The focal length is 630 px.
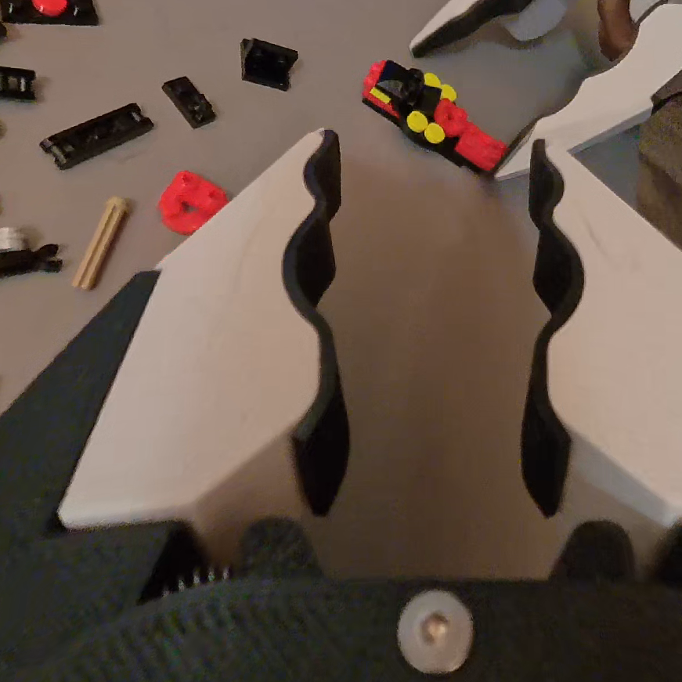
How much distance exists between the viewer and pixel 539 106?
28.3cm

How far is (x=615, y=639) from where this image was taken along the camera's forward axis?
0.175 ft

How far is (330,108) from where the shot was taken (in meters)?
0.221

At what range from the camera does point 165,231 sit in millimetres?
182

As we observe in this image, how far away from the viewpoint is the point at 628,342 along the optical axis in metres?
0.078

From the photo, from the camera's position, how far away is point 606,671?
0.171 feet

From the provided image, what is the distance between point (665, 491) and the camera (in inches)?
2.55

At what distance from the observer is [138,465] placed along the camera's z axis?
0.248ft

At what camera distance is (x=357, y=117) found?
22.6 centimetres

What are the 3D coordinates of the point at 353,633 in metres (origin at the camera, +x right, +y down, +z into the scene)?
(0.002, 0.022, 0.057)
